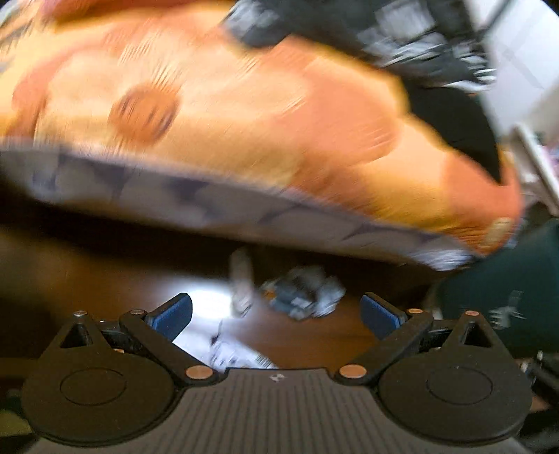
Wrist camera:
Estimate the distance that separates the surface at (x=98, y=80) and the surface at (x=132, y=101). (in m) 0.070
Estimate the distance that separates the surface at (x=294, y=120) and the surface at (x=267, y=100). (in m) 0.039
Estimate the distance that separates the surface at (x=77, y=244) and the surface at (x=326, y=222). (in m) 0.590
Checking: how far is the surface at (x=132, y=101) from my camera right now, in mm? 223
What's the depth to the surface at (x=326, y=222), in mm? 321
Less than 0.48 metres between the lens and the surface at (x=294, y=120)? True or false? true
